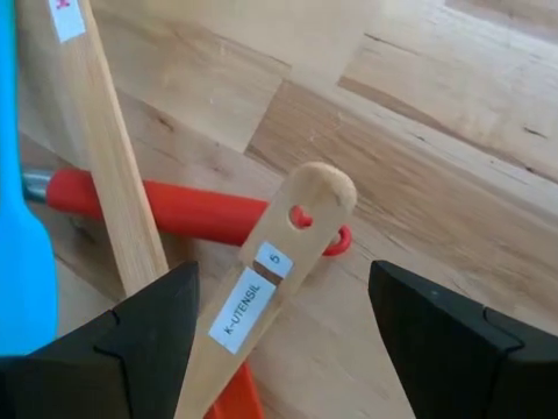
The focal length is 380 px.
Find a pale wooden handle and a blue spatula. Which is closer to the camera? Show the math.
Pale wooden handle: pixel (319, 190), depth ≈ 12.0 cm
Blue spatula: pixel (16, 263), depth ≈ 15.2 cm
Compare the depths: 12.0 < 15.2
Answer: pale wooden handle
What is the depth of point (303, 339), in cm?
15.5
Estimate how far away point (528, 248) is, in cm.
13.7
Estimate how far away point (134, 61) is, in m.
0.187
